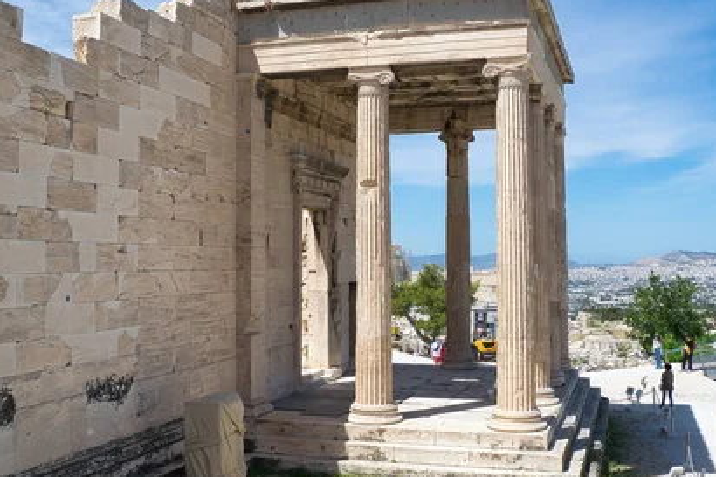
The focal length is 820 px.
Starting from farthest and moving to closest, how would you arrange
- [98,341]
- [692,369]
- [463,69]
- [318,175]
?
[692,369] > [318,175] > [463,69] > [98,341]

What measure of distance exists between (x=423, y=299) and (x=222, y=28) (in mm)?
35828

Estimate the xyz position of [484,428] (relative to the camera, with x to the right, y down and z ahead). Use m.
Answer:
(2.02, 3.03, 13.19)

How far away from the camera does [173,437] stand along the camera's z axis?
12.9 metres

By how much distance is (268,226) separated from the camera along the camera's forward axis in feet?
51.3

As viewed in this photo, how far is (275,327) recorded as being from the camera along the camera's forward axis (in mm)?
16163

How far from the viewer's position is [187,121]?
13543mm

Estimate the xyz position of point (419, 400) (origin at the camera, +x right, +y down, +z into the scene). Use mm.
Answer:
(1179, 3071, 15676)

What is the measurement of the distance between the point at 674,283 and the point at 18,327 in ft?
137

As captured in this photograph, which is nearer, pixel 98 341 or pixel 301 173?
pixel 98 341

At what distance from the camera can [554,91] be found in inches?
683

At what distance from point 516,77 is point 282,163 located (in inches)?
205

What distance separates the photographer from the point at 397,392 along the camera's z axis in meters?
16.8

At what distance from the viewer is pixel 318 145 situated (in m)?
18.1

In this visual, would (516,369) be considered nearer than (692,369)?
Yes

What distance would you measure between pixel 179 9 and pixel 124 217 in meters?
3.72

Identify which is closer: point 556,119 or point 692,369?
point 556,119

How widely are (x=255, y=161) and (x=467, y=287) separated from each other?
7.30 metres

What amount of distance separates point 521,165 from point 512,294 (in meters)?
2.14

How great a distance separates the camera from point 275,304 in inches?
636

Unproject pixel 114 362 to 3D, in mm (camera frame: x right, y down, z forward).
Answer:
(-3425, 1740, 11759)

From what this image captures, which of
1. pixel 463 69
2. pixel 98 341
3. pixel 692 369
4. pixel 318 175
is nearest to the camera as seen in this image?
pixel 98 341

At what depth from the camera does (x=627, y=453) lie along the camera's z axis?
1622 centimetres
